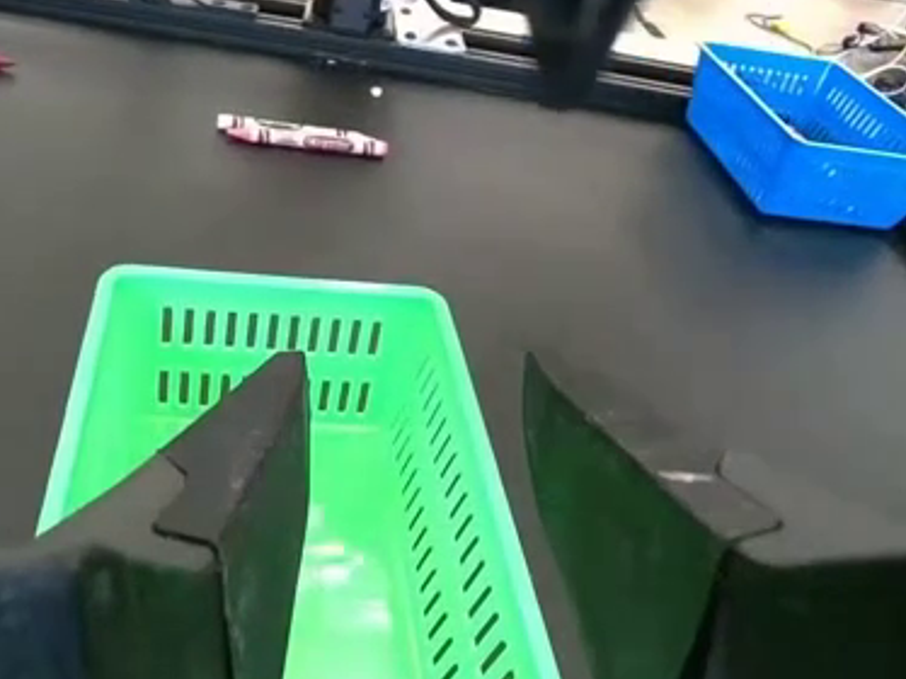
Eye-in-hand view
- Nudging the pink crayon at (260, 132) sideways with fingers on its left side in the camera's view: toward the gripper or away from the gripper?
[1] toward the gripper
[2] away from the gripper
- [1] toward the gripper
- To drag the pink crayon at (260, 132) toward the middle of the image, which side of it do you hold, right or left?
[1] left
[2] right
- [2] right
